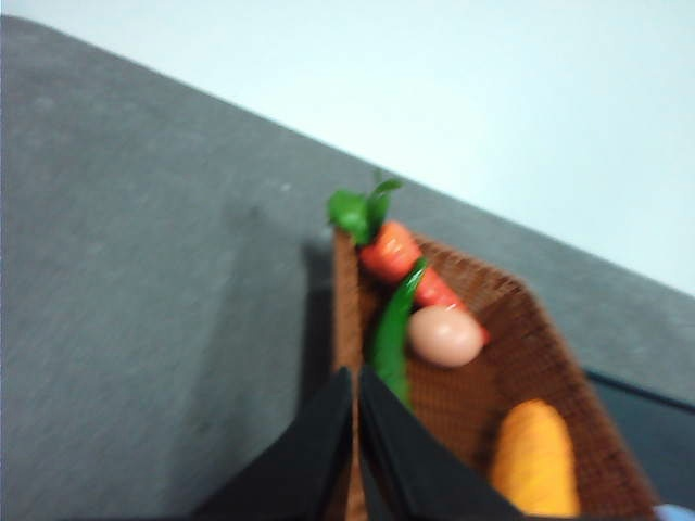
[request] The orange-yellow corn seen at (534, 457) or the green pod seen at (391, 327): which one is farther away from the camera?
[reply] green pod
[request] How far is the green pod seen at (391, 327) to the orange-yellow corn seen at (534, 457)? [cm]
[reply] 12.2
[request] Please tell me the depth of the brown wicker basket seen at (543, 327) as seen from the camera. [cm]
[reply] 41.4
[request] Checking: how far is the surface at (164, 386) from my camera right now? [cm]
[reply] 28.1
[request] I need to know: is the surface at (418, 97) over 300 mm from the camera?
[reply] Yes.
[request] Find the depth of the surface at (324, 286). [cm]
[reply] 43.6
